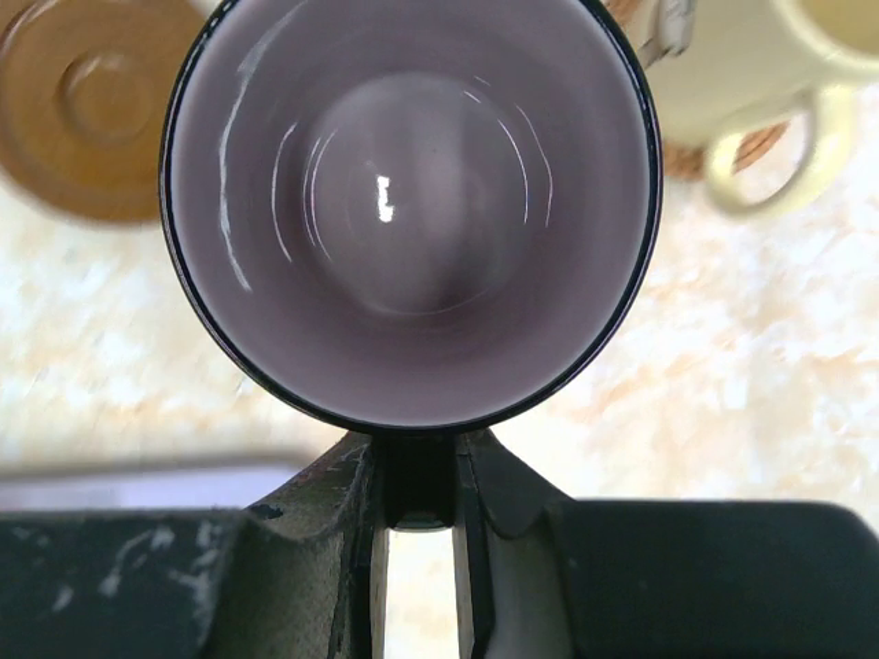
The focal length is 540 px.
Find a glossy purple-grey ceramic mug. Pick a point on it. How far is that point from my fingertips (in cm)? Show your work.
Where the fingertips would meet: at (425, 407), depth ≈ 14.9 cm
Glossy purple-grey ceramic mug: at (414, 186), depth ≈ 12.4 cm
Forward = object depth − fingertip depth = 12.4 − 14.9 = -2.5 cm
Right of the fingertips ≈ -0.2 cm
Down from the fingertips ≈ -5.4 cm
Distance = √(forward² + right² + down²) = √((-2.5)² + (-0.2)² + (-5.4)²) = 6.0 cm
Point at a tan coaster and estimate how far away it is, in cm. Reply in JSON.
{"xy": [89, 67], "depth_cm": 22.4}
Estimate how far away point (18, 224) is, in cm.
23.3
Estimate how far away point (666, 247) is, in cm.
26.4
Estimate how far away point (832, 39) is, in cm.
16.1
